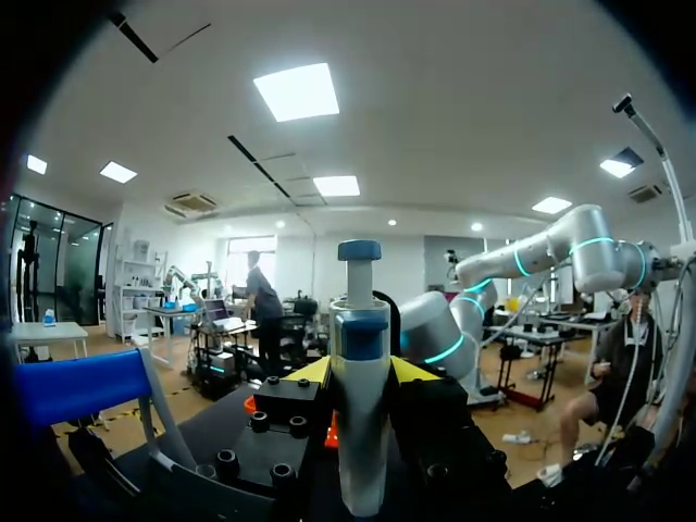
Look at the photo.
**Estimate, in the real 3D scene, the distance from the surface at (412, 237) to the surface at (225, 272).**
5.1 metres

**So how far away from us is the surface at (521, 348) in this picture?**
3.3 metres

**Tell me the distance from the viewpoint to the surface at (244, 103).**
1.4 metres

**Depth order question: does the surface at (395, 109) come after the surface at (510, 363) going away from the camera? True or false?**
false

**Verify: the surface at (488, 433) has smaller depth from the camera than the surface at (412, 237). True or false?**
true

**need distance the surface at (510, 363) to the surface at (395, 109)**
2.9 metres

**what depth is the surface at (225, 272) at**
5.7 metres

